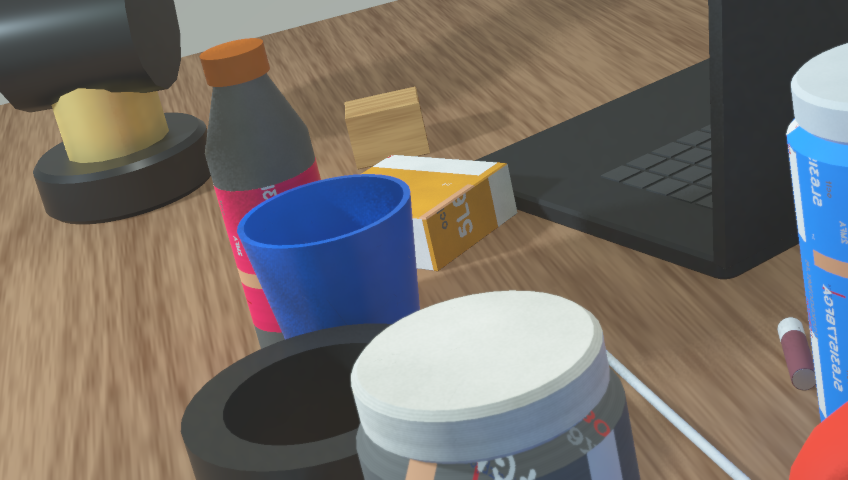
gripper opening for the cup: 71 mm
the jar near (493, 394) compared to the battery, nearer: the jar
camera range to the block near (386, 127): 916 mm
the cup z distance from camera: 599 mm
